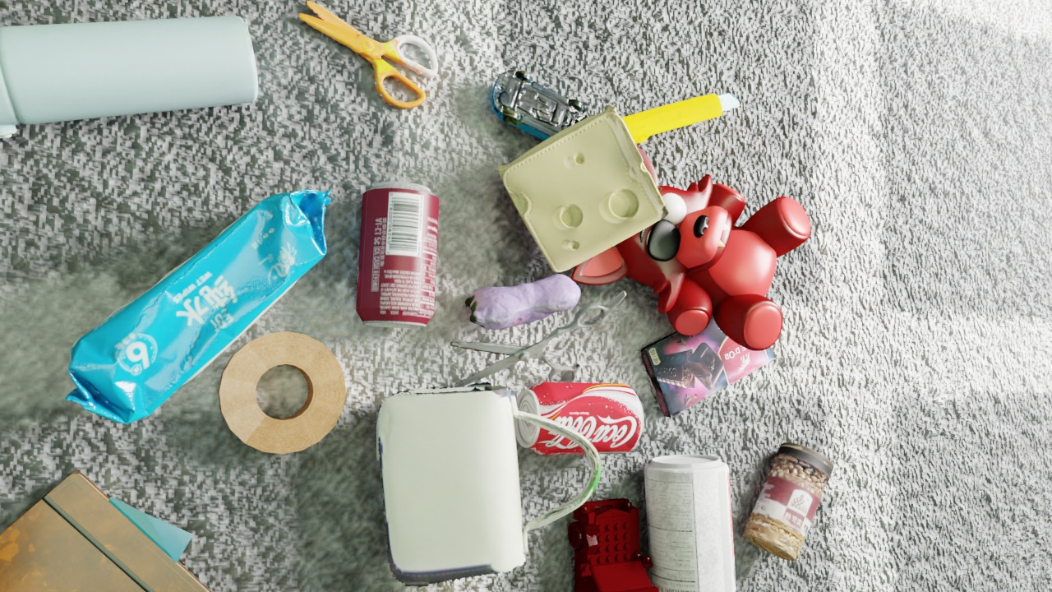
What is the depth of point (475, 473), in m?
0.579
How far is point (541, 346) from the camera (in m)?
0.644
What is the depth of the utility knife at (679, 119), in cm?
78.1
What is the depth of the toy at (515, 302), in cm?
66.2
